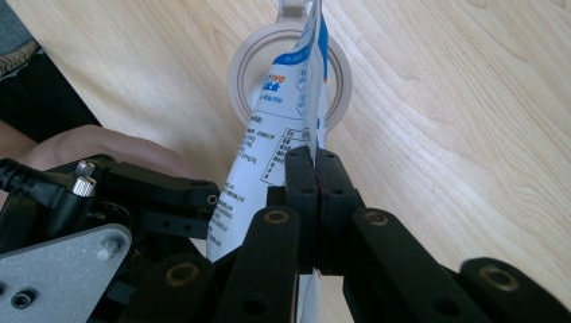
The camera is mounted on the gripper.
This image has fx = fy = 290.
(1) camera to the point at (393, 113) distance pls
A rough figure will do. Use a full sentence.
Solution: The camera is separated from the point at (393, 113) by 28 cm.
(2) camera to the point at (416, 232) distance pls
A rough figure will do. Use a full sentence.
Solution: The camera is separated from the point at (416, 232) by 28 cm.
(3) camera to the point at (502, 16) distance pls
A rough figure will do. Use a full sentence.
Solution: The camera is separated from the point at (502, 16) by 28 cm.
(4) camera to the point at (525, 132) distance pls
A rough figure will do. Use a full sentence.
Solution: The camera is separated from the point at (525, 132) by 28 cm.
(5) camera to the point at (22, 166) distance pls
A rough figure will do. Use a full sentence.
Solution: The camera is separated from the point at (22, 166) by 11 cm.
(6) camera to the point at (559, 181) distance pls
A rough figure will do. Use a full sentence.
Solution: The camera is separated from the point at (559, 181) by 28 cm.
